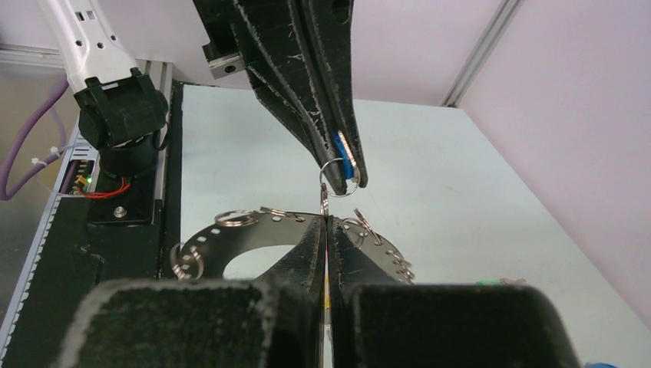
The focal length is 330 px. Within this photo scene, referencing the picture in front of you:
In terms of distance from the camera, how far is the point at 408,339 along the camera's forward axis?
31 millimetres

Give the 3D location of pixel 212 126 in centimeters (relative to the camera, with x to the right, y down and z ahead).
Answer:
(-20.6, -10.4, 58.7)

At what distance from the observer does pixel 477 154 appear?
762 millimetres

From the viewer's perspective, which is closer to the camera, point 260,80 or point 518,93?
point 260,80

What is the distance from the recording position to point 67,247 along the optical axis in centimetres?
37.3

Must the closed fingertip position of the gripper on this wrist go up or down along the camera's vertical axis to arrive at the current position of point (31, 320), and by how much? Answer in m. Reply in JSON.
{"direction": "down", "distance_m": 0.115}

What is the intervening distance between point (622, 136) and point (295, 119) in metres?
0.659

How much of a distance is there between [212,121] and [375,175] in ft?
1.026

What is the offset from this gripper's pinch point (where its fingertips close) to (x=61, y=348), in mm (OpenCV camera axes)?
(-253, 138, 160)

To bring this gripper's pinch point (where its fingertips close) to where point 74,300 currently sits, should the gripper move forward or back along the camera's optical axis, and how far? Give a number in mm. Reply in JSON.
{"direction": "forward", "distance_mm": 190}

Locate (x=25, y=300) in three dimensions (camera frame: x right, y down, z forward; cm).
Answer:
(-30.4, 11.5, 32.9)

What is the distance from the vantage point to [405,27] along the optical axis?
2.465 ft

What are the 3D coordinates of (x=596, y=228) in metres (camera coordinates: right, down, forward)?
(0.498, 0.081, 0.605)

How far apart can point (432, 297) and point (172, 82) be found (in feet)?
2.400

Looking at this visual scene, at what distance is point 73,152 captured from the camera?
467mm

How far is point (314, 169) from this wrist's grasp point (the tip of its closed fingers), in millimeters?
435

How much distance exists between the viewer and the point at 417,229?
547 millimetres

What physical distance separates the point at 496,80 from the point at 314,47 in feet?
2.691

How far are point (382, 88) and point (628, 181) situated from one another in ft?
1.773

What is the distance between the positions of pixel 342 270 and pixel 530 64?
2.712 feet

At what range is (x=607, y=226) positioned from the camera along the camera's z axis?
58.9 centimetres

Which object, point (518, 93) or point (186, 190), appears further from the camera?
point (518, 93)

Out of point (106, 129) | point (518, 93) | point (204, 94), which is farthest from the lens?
point (518, 93)

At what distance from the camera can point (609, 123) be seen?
0.583 meters

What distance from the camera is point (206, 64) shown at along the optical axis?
0.700m

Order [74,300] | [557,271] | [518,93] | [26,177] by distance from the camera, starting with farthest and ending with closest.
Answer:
[518,93] > [557,271] > [26,177] > [74,300]

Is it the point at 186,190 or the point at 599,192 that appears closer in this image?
the point at 186,190
